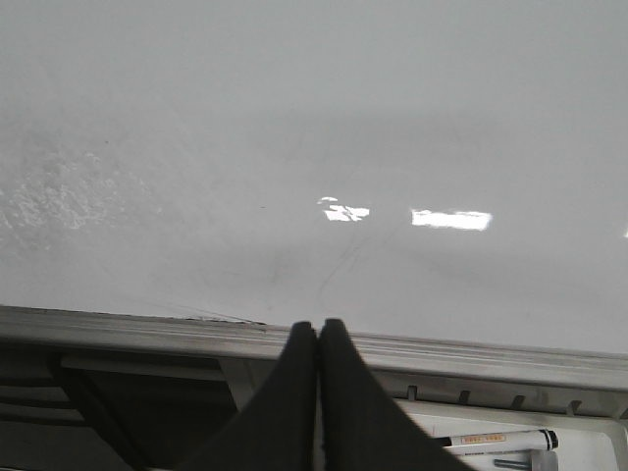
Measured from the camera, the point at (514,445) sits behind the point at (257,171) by 9.8 centimetres.
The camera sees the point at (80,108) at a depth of 28.4 centimetres.
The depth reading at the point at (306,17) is 25.8 centimetres.
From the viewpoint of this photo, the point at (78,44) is 27.9 centimetres away.
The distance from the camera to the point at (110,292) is 29.3 centimetres.
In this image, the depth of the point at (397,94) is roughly 25.5 centimetres.
